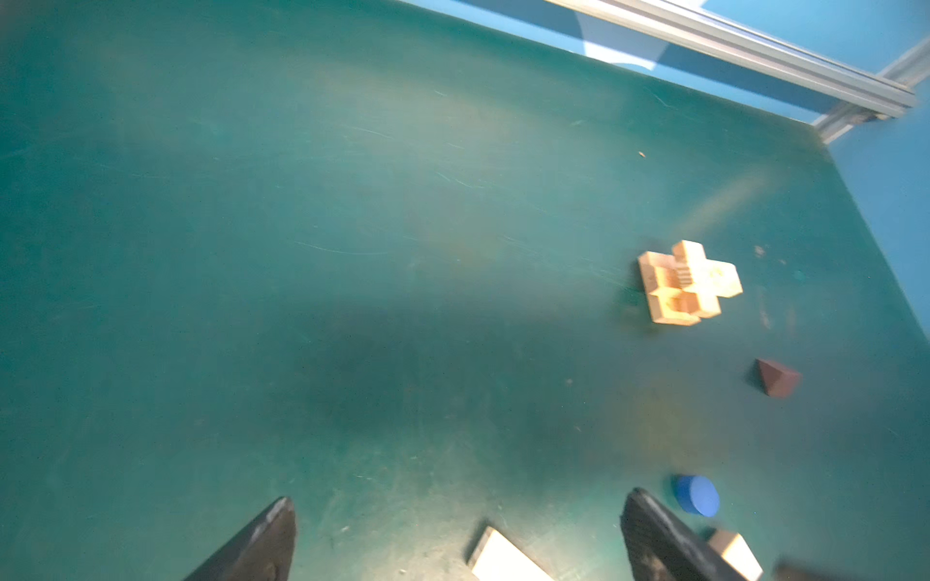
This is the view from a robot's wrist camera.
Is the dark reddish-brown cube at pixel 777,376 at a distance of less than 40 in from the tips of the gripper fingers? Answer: Yes.
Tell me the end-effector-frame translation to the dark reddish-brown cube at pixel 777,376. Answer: 13.9 in to the right, 4.7 in down and 8.9 in forward.
